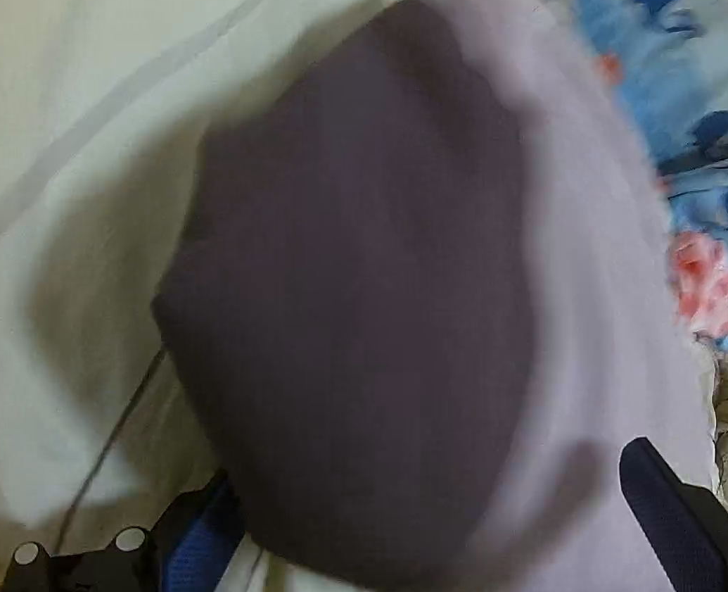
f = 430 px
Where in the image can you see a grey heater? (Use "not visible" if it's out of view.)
not visible
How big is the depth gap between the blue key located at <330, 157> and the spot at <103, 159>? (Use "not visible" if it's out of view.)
not visible
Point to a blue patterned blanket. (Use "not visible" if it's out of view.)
<689, 66>
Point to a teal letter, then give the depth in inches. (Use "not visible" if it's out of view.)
not visible
